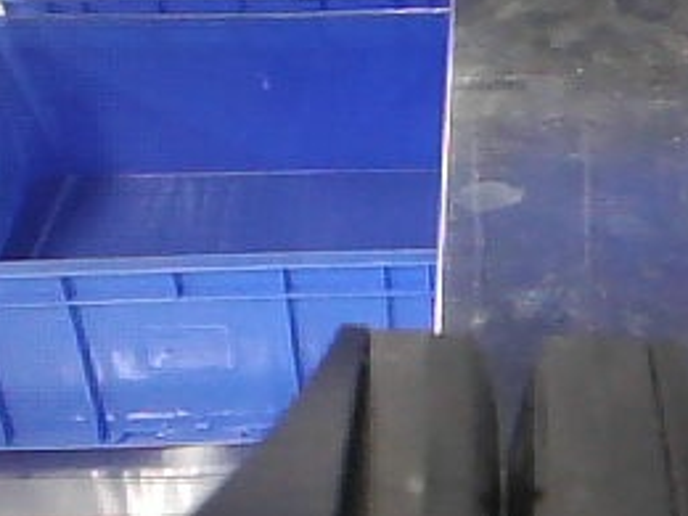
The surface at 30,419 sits 94.4 cm from the camera.
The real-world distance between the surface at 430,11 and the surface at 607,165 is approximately 67.2 cm.
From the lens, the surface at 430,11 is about 112.9 cm away.
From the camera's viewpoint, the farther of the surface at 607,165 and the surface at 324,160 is the surface at 324,160.
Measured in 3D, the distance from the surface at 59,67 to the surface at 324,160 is 25.3 cm.
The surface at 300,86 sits 118.8 cm from the camera.
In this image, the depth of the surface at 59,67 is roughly 120.0 cm.
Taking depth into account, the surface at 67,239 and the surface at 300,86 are 24.9 cm apart.
